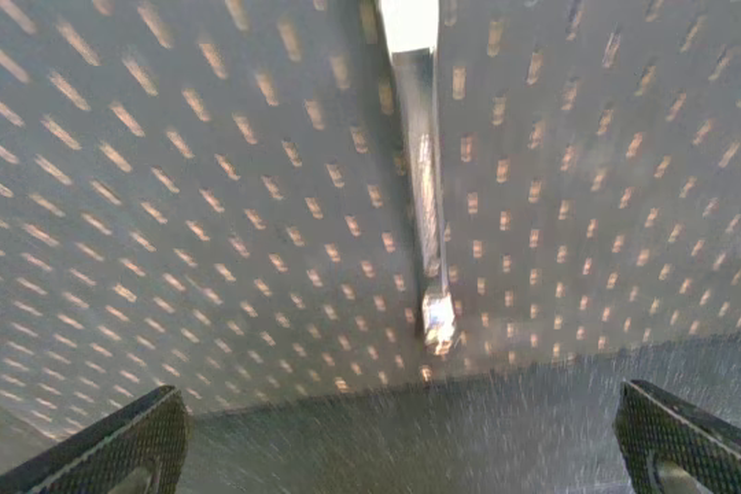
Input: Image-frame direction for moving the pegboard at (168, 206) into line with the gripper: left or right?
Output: Right
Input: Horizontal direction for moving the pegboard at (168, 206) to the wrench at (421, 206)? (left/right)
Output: Right
